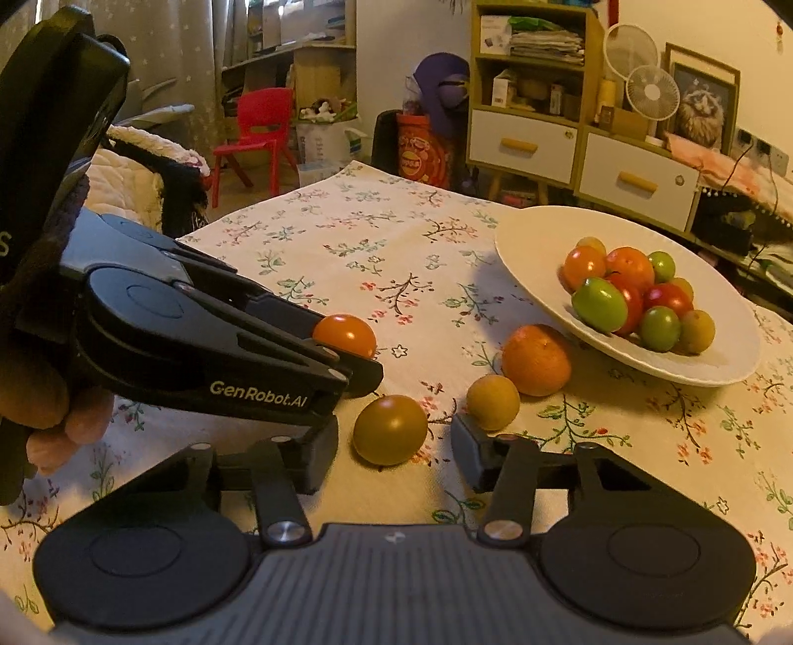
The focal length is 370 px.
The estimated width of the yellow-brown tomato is 3.4 centimetres.
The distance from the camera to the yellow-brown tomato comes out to 14.3 centimetres.
